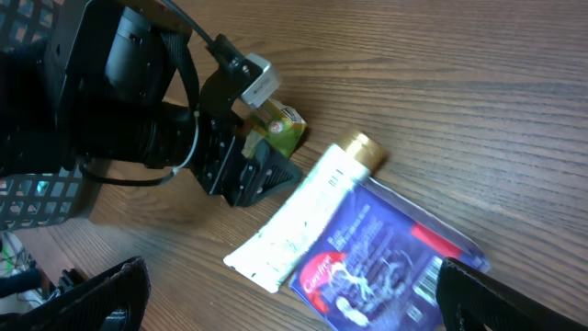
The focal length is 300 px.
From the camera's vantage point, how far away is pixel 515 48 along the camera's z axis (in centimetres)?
28.0

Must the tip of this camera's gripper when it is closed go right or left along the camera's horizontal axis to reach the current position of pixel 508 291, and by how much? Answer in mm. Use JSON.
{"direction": "right", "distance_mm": 51}

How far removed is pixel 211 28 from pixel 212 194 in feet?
1.110

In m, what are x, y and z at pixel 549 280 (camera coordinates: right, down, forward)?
(0.211, 0.095, 0.241)

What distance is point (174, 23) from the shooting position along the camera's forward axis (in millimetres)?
200

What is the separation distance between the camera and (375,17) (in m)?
0.355

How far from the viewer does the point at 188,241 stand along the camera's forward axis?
438mm

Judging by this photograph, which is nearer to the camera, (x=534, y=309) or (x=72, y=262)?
(x=534, y=309)

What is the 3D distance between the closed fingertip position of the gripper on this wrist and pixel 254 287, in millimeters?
305

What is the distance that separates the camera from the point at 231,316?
15.00 inches

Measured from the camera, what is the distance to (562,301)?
0.772ft

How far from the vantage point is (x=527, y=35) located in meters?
0.277

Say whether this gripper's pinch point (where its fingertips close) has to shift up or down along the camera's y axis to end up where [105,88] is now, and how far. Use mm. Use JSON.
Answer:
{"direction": "up", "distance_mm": 85}

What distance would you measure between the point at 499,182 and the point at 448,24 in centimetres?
17.2

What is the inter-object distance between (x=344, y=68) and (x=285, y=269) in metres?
0.245

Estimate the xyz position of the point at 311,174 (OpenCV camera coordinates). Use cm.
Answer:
(2.2, 1.1, 32.5)

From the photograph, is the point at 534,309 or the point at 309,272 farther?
the point at 309,272

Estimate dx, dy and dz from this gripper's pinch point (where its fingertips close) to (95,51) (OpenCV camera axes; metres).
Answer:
(-0.119, -0.104, 0.085)

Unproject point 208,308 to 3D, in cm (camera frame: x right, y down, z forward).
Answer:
(-11.2, 19.6, 40.1)

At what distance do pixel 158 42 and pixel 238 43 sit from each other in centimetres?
28.8

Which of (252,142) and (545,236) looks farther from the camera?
(252,142)

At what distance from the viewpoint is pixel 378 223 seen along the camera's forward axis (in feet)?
0.842

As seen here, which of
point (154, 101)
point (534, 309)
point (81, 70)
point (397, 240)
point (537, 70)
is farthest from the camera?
point (537, 70)

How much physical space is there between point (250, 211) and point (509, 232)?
28.1 cm

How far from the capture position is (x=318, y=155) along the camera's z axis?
36.0 centimetres

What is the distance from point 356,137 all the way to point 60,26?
243 millimetres

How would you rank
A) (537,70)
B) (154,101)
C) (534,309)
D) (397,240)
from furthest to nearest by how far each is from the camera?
(537,70)
(397,240)
(154,101)
(534,309)
